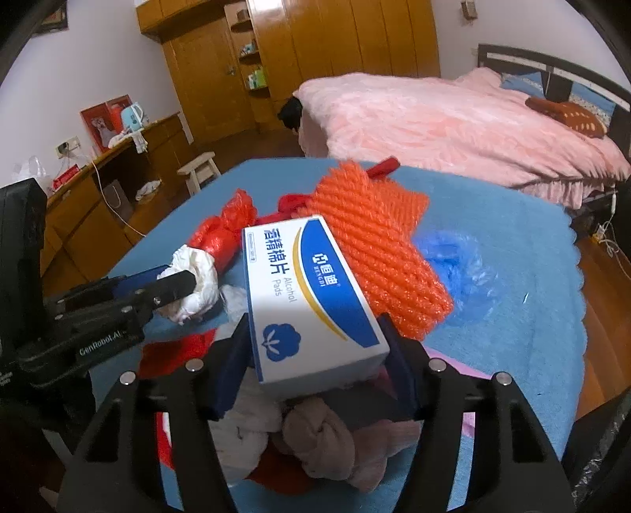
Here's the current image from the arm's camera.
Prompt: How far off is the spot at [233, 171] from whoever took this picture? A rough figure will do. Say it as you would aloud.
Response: forty-four centimetres

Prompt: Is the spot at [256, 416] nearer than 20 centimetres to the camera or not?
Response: yes

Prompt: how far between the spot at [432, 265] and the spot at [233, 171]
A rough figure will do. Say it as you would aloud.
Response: forty-two centimetres

